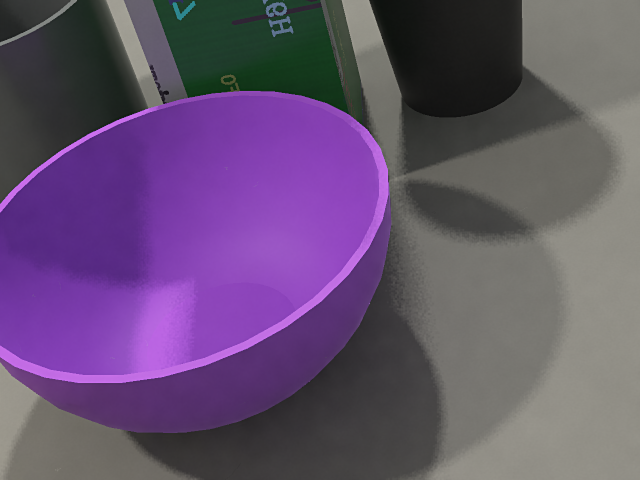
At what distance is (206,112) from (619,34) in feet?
0.644

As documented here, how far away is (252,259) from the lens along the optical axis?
0.419 m

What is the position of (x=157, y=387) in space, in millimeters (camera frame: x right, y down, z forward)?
(-45, 41, 307)

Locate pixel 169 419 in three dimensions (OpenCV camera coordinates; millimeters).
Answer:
(-44, 52, 322)

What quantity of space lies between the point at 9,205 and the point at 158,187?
2.34 inches

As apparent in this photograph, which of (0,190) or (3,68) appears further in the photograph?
(0,190)

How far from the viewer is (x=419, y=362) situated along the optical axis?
369mm

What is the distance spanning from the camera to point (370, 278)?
1.090 ft

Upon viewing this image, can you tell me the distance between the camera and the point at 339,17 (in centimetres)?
45.6

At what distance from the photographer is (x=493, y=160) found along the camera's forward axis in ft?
1.450

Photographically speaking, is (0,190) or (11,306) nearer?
(11,306)

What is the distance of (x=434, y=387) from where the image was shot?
0.359 meters

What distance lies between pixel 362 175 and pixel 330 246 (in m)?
0.033

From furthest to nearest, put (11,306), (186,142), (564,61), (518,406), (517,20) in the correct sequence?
(564,61), (517,20), (186,142), (11,306), (518,406)

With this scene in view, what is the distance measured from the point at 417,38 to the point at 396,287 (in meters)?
0.109

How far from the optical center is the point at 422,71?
17.99 inches

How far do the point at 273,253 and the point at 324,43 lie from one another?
0.080 m

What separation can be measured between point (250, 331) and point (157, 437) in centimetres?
5.0

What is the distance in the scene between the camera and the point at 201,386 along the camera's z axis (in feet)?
1.015

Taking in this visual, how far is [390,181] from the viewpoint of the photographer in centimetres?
44.7

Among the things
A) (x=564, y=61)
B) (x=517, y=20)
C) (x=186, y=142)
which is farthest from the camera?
(x=564, y=61)

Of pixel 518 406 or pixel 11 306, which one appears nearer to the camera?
pixel 518 406

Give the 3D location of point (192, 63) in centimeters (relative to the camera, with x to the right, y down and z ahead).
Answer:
(-4.7, -6.6, 41.0)
